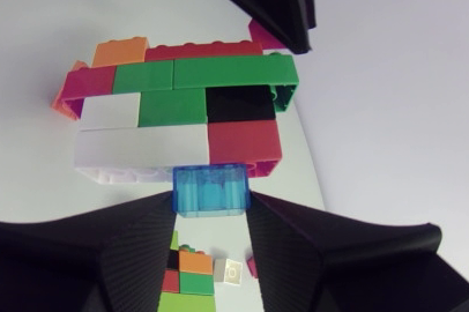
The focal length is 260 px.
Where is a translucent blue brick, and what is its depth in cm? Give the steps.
Pixel: (210, 186)
Edges: (173, 190), (248, 190)
Span in the image = 248 - 173 = 75 px
Actual span ≈ 3.0 cm
Distance = focal length · actual span / span in the image = 260 · 3.0 / 75 = 10.4 cm
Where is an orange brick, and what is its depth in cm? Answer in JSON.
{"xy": [195, 262], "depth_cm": 20.2}
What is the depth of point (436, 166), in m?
0.46
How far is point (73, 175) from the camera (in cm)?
22.1
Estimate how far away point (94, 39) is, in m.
0.30
